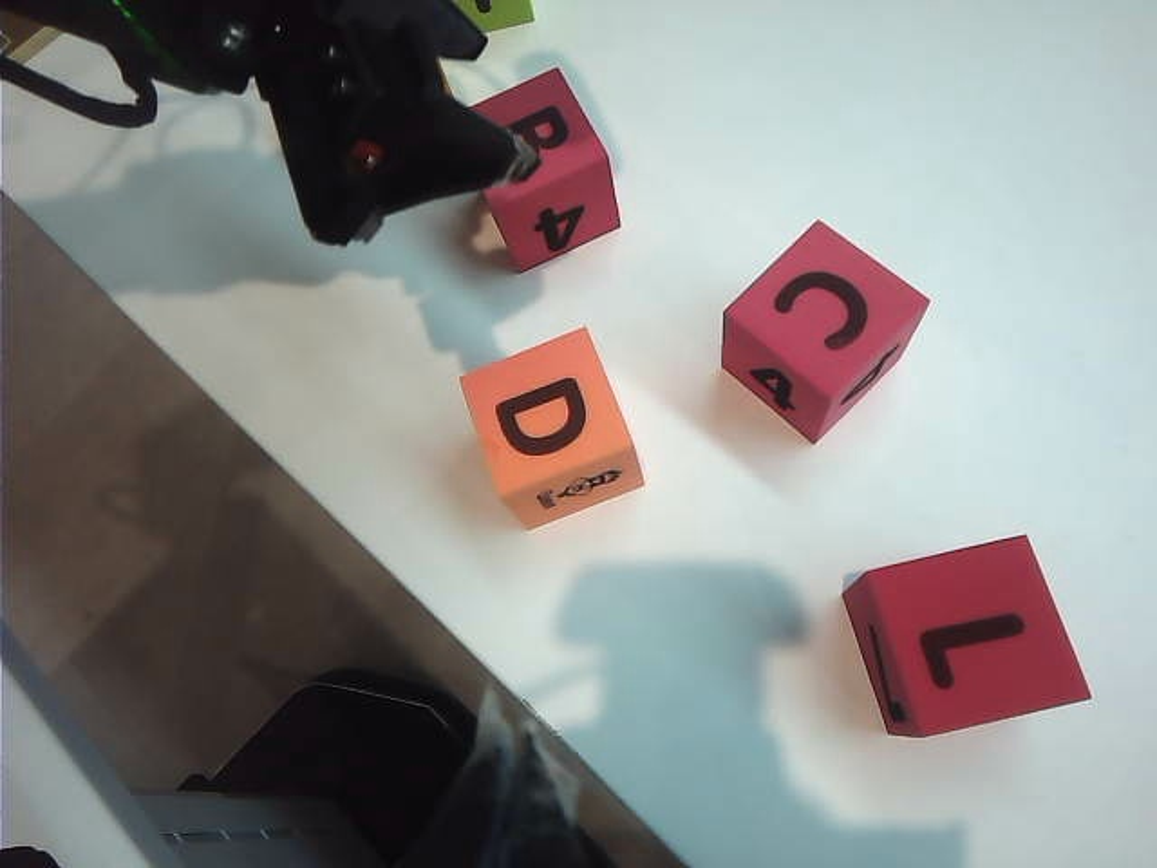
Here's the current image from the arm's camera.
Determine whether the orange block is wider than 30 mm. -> Yep.
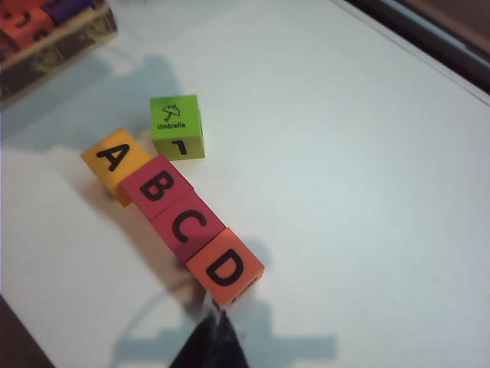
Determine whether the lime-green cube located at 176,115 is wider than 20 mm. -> Yep.
